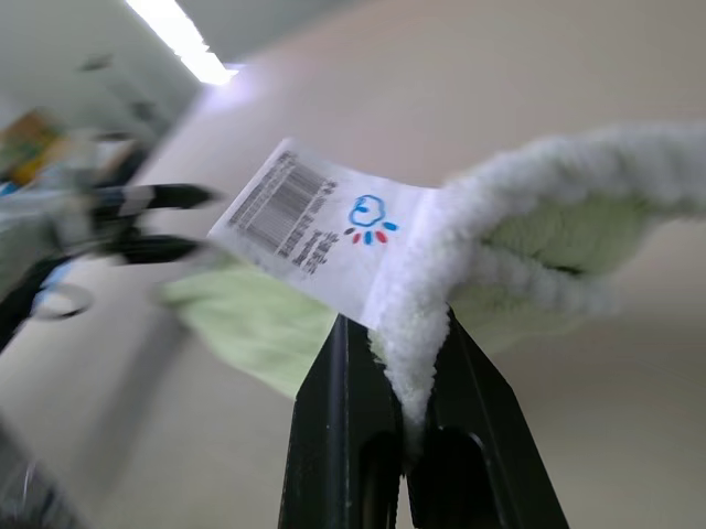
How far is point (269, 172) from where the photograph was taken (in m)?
0.125

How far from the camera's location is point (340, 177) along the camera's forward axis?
11.8 centimetres

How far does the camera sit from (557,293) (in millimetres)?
80

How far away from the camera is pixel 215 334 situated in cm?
38.2

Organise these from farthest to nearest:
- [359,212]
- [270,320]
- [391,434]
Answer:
[270,320] → [359,212] → [391,434]

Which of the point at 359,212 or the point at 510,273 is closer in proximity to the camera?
the point at 510,273

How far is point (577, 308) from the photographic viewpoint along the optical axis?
0.269ft

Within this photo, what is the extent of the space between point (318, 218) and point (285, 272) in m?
0.021

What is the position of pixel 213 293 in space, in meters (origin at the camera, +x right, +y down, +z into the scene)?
(-0.126, 0.028, 0.411)

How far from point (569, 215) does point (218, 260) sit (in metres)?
0.410

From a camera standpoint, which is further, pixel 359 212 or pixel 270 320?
pixel 270 320

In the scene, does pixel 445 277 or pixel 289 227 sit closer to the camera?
pixel 445 277

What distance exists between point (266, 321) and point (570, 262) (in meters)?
0.285

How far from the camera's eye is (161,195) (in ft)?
1.411

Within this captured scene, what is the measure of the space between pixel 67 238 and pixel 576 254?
0.428 metres

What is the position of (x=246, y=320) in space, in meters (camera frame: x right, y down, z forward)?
(-0.083, 0.047, 0.361)

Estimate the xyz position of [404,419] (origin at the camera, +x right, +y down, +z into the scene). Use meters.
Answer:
(0.008, 0.022, 0.061)

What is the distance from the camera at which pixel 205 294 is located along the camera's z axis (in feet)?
1.371

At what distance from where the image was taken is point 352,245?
94 millimetres

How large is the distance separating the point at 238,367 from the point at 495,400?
12.18 inches

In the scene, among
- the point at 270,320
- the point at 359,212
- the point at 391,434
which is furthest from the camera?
the point at 270,320

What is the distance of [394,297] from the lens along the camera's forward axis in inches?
2.67
